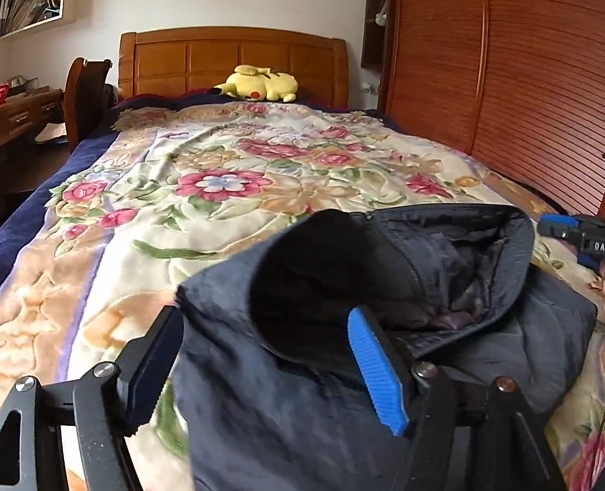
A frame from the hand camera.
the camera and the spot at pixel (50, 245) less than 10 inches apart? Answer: no
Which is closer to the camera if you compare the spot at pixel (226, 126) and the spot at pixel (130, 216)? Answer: the spot at pixel (130, 216)
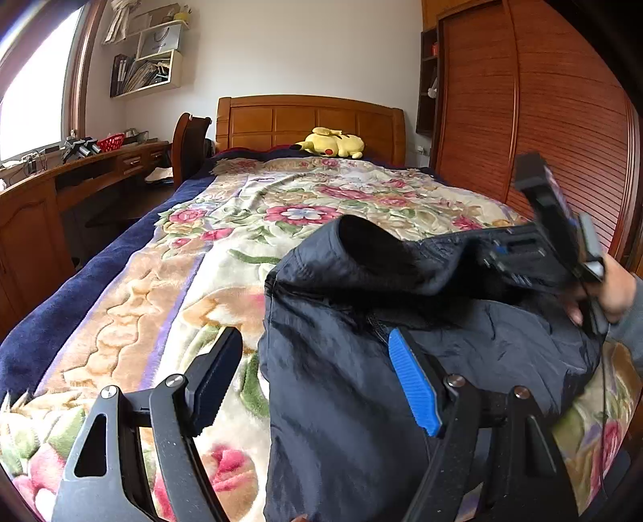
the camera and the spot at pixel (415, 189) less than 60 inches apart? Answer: yes
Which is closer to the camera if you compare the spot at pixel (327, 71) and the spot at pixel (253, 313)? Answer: the spot at pixel (253, 313)
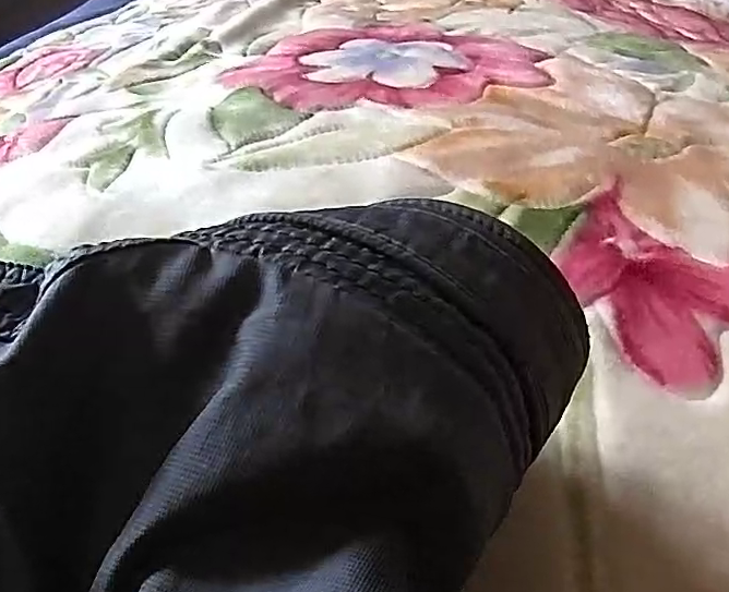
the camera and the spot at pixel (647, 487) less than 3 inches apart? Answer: no
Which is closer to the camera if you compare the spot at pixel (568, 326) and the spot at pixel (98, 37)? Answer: the spot at pixel (568, 326)
